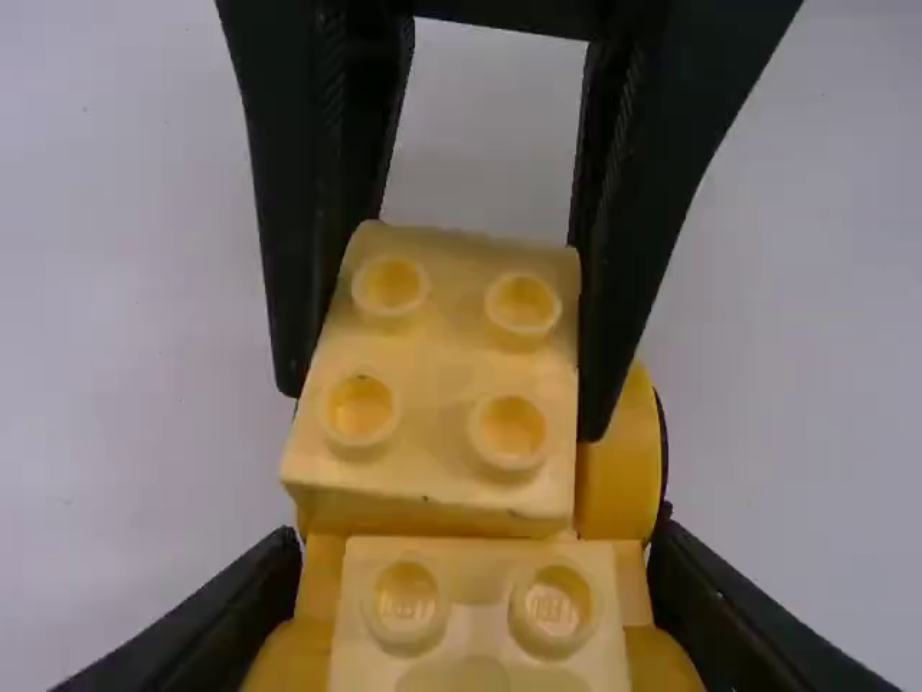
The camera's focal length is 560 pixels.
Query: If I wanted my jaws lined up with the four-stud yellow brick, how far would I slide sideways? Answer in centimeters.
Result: left: 0.5
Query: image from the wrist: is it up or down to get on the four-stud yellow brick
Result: up
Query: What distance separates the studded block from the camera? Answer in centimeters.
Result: 5.9
